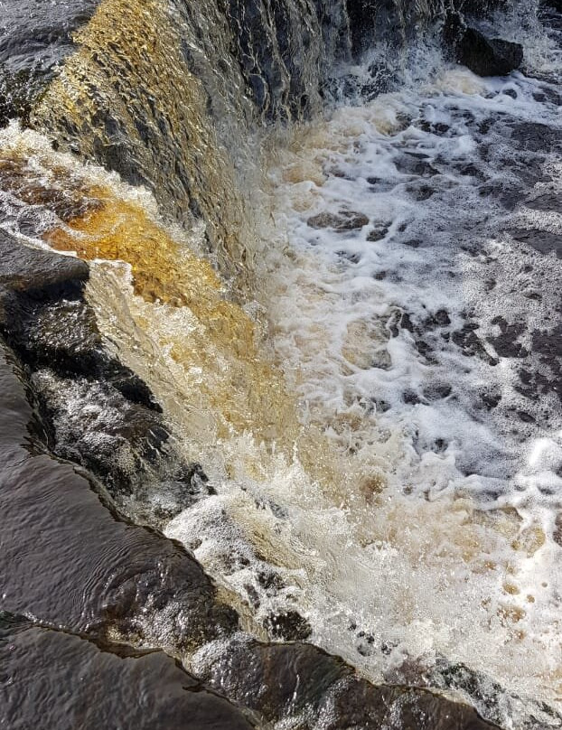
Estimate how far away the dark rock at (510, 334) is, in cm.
502.7
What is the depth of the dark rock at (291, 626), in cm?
258.0
